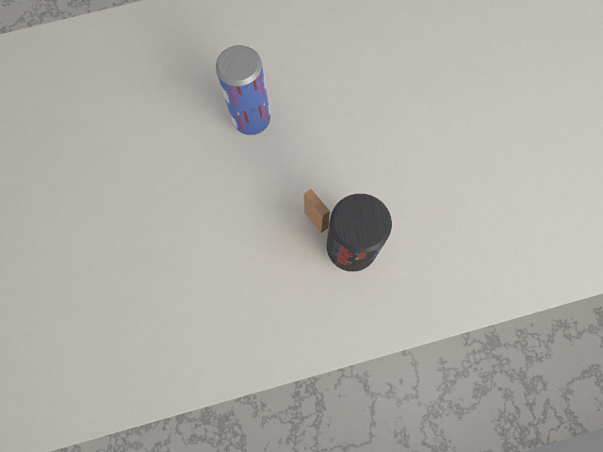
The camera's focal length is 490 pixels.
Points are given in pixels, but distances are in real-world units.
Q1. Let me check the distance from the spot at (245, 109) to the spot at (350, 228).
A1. 0.21 meters

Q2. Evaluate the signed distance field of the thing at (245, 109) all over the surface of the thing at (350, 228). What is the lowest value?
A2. 0.17 meters

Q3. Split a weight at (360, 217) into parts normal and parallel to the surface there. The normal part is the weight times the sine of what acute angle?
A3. 90 degrees

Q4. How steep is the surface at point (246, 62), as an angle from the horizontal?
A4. 0 degrees

